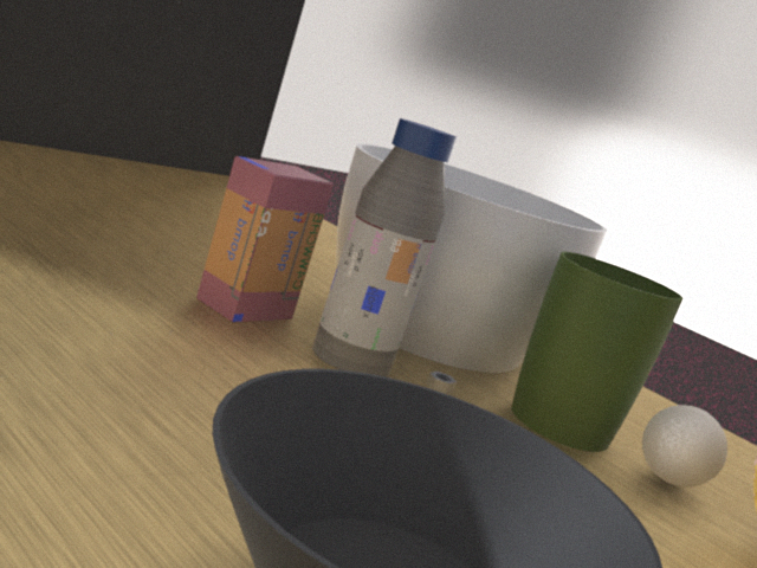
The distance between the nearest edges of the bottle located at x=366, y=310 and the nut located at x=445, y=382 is 2.0 cm.
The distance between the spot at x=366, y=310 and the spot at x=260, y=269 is 6.3 cm.
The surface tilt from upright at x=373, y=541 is 90°.
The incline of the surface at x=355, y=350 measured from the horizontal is 89°.
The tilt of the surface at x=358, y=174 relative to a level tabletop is 89°.
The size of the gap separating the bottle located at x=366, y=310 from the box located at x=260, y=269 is 2.7 cm.
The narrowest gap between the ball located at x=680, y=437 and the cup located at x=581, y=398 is 1.1 cm.
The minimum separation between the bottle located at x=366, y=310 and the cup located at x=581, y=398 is 6.3 cm.
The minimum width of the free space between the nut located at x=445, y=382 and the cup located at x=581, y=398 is 3.3 cm.
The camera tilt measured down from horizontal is 14°.
